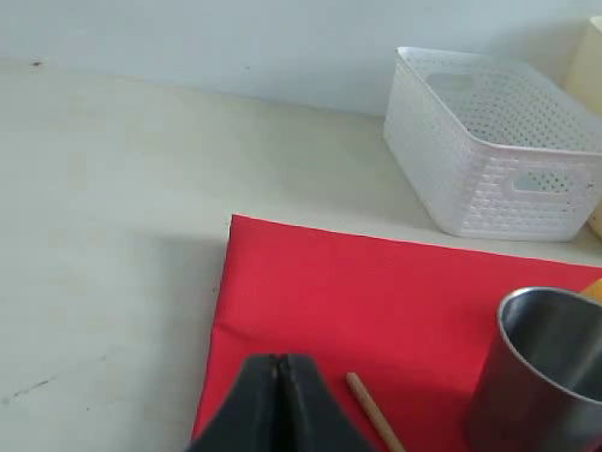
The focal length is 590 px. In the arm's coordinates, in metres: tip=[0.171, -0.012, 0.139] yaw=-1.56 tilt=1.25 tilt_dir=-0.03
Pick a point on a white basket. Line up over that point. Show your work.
White basket: pixel (504, 159)
Spot straight below the gripper: below the image
Gap right in the image: about 0.182 m
Gap up in the image: about 0.309 m
Image right, in the arm's axes = (cos(yaw), sin(yaw)) = (cos(-1.56), sin(-1.56)) = (0.011, -1.000)
Image up, in the arm's axes = (-sin(yaw), cos(yaw)) = (1.000, 0.011)
Move = gap right * image right + gap up * image up = 0.182 * (0.011, -1.000) + 0.309 * (1.000, 0.011) = (0.311, -0.179) m
Goal = tip + move = (0.171, -0.012) + (0.311, -0.179) = (0.482, -0.191) m
Distance to move = sqrt(0.311^2 + (-0.179)^2) = 0.359 m
Lined up before the move (within 0.02 m)? 0.359 >= 0.02, so no
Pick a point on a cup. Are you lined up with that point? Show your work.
Cup: pixel (571, 368)
Spot straight below the gripper: below the image
Gap right in the image: about 0.176 m
Gap up in the image: about 0.133 m
Image right, in the arm's axes = (cos(yaw), sin(yaw)) = (cos(-1.56), sin(-1.56)) = (0.011, -1.000)
Image up, in the arm's axes = (-sin(yaw), cos(yaw)) = (1.000, 0.011)
Move = gap right * image right + gap up * image up = 0.176 * (0.011, -1.000) + 0.133 * (1.000, 0.011) = (0.135, -0.175) m
Goal = tip + move = (0.171, -0.012) + (0.135, -0.175) = (0.306, -0.187) m
Distance to move = sqrt(0.135^2 + (-0.175)^2) = 0.221 m
Lined up (within 0.02 m)? 0.221 >= 0.02, so no
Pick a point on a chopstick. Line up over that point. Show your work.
Chopstick: pixel (357, 387)
Spot straight below the gripper: below the image
Gap right in the image: about 0.068 m
Gap up in the image: about 0.135 m
Image right, in the arm's axes = (cos(yaw), sin(yaw)) = (cos(-1.56), sin(-1.56)) = (0.011, -1.000)
Image up, in the arm's axes = (-sin(yaw), cos(yaw)) = (1.000, 0.011)
Move = gap right * image right + gap up * image up = 0.068 * (0.011, -1.000) + 0.135 * (1.000, 0.011) = (0.136, -0.067) m
Goal = tip + move = (0.171, -0.012) + (0.136, -0.067) = (0.307, -0.079) m
Distance to move = sqrt(0.136^2 + (-0.067)^2) = 0.152 m
Lined up before the move (within 0.02 m)? 0.152 >= 0.02, so no
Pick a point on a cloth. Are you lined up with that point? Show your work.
Cloth: pixel (400, 314)
Spot straight below the gripper: below the image
Gap right in the image: about 0.104 m
Gap up in the image: about 0.199 m
Image right, in the arm's axes = (cos(yaw), sin(yaw)) = (cos(-1.56), sin(-1.56)) = (0.011, -1.000)
Image up, in the arm's axes = (-sin(yaw), cos(yaw)) = (1.000, 0.011)
Move = gap right * image right + gap up * image up = 0.104 * (0.011, -1.000) + 0.199 * (1.000, 0.011) = (0.200, -0.102) m
Goal = tip + move = (0.171, -0.012) + (0.200, -0.102) = (0.371, -0.114) m
Distance to move = sqrt(0.200^2 + (-0.102)^2) = 0.225 m
Lined up (within 0.02 m)? 0.225 >= 0.02, so no
